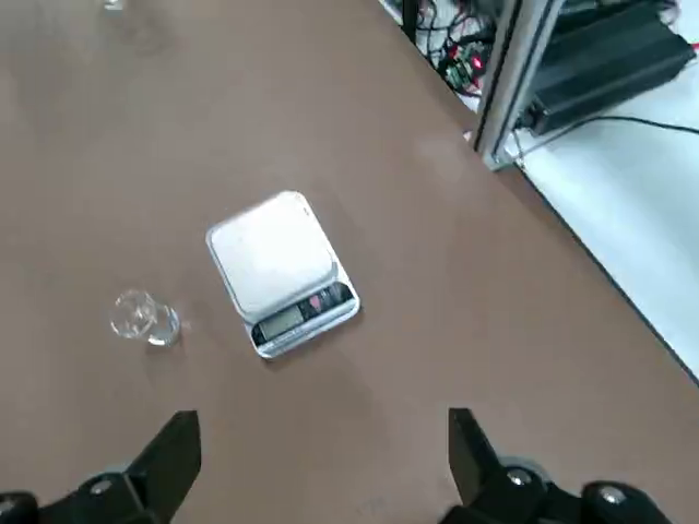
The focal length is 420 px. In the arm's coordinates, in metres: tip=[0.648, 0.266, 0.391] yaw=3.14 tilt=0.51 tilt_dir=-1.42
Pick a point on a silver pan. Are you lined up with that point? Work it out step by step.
Silver pan: pixel (281, 271)
Spot straight below the gripper: (372, 427)
Gap right in the image ~ -0.112 m
Gap up in the image ~ 0.193 m
Image right, in the arm's axes = (cos(yaw), sin(yaw)) = (cos(3.14), sin(3.14)) = (-1.000, 0.002)
Image up, in the arm's axes = (-sin(yaw), cos(yaw)) = (-0.002, -1.000)
Move = gap right * image right + gap up * image up = -0.112 * (-1.000, 0.002) + 0.193 * (-0.002, -1.000) = (0.112, -0.193) m
New position = tip + move = (0.648, 0.266) + (0.112, -0.193) = (0.760, 0.073) m
Distance to move = sqrt(0.112**2 + (-0.193)**2) = 0.223 m
Lined up (within 0.02 m)? 0.223 >= 0.02, so no
